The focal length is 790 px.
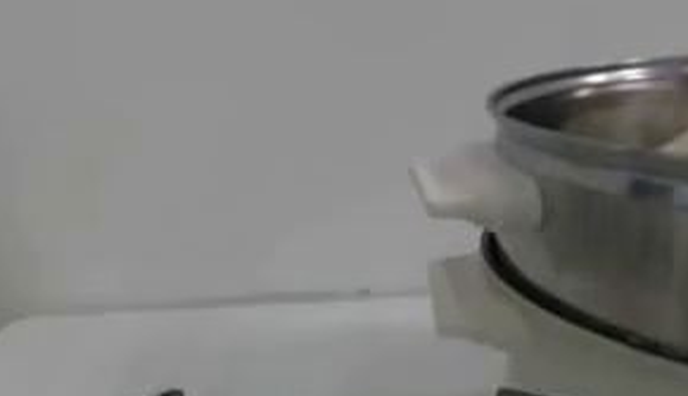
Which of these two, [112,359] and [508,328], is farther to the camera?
[112,359]

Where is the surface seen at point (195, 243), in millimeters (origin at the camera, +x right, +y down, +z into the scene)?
(-135, 41, 705)

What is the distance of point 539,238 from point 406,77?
1.206 feet

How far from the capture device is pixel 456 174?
34.6cm

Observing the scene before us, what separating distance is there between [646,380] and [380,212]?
16.75 inches

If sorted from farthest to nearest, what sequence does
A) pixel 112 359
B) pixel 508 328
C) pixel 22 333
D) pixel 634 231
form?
pixel 22 333 → pixel 112 359 → pixel 508 328 → pixel 634 231

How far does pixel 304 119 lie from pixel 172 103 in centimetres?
11.5

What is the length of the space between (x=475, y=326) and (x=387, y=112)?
1.144 feet

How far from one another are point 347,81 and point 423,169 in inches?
12.64

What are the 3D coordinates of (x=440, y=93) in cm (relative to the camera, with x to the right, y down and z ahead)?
(8.0, -8.8, 67.3)

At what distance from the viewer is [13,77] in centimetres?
65.9

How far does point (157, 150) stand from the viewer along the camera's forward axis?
0.680 m

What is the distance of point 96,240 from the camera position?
702 millimetres

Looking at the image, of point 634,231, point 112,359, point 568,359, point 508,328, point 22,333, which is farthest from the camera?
point 22,333

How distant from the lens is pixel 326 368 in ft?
1.918

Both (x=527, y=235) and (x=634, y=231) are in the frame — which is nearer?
(x=634, y=231)

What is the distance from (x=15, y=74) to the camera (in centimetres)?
65.8

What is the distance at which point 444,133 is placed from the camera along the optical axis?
26.90 inches

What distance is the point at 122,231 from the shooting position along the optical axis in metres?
0.700

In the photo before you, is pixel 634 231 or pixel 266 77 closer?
pixel 634 231

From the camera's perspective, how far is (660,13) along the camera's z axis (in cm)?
65.9

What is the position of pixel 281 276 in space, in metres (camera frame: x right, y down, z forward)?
(-0.058, 0.072, 0.716)

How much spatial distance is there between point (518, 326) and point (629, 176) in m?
0.090
